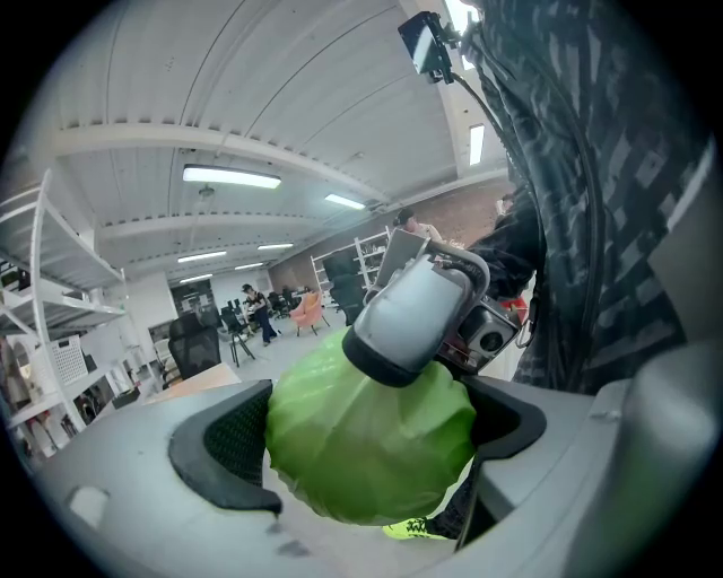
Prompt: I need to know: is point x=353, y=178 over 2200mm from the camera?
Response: yes

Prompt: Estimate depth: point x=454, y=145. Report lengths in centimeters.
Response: 193.9cm

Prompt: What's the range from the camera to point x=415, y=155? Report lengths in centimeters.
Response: 244.6cm

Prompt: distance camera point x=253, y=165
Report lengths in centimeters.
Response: 172.5cm

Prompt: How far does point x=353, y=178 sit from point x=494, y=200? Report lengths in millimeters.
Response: 3092mm

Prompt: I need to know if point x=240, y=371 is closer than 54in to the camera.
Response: no

